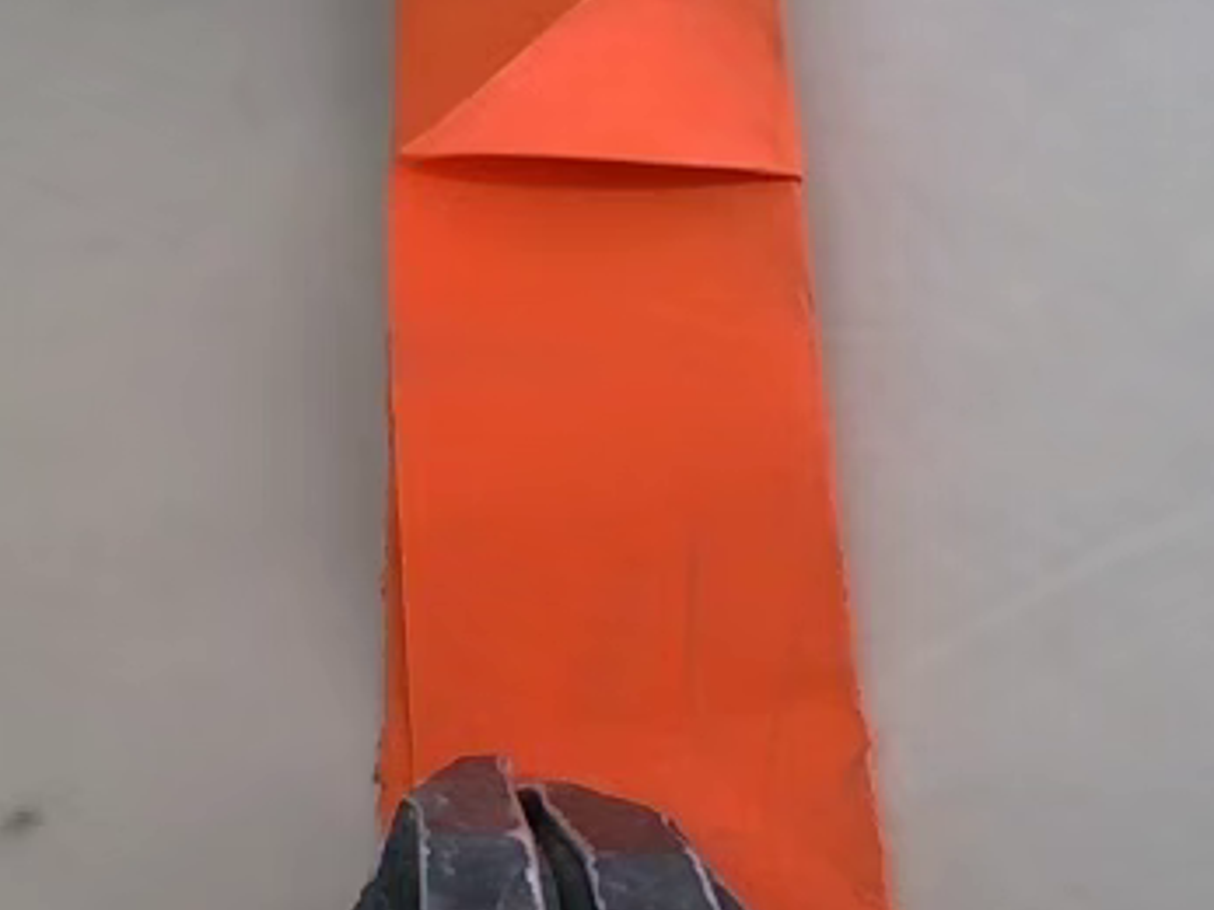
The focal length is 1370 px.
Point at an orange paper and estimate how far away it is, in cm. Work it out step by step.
Position in the image: (620, 614)
Opposite edges: (393, 482), (827, 428)
Size in the image = √((827 - 393)² + (482 - 428)²) = 437 px
Real size ≈ 3.5 cm
Distance = focal length × real size / size in the image = 1370 × 3.5 / 437 = 11.0 cm
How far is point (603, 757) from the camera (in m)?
0.103
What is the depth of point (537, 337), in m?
0.115
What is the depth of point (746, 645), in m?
0.104
